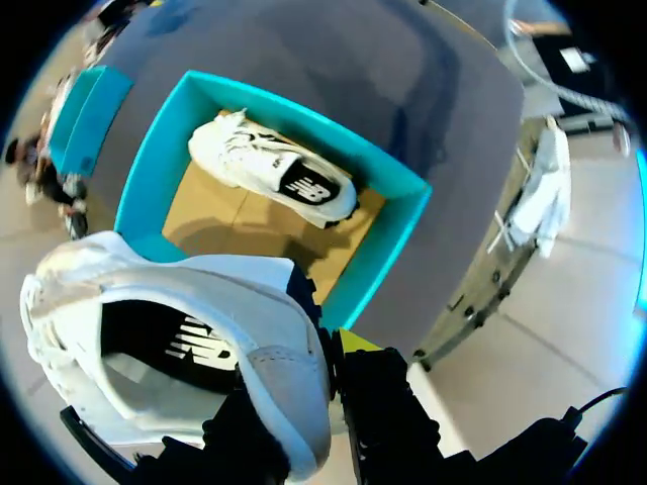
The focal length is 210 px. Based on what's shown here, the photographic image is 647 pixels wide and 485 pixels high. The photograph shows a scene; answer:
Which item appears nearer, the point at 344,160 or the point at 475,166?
the point at 344,160

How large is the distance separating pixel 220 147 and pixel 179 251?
223 mm

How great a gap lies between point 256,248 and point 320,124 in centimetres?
23.1

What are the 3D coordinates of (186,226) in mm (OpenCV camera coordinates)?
(-259, -40, 350)

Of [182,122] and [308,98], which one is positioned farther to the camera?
[308,98]

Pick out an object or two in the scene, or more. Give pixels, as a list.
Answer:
- white shoe [173, 345]

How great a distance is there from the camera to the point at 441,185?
0.349 metres

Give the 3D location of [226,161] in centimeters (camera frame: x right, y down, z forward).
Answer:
(-12.8, -11.7, 25.2)

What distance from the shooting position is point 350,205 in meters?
0.246

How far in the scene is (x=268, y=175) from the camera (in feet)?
0.778

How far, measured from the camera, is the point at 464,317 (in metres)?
1.229

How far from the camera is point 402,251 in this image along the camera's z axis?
369mm

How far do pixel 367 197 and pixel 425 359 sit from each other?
57.47 inches

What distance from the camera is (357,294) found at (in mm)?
257

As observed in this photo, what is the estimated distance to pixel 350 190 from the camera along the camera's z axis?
9.13 inches

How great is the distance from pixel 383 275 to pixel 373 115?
0.289 metres

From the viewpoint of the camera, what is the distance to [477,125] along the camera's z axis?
1.063 feet

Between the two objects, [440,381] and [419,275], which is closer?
[419,275]
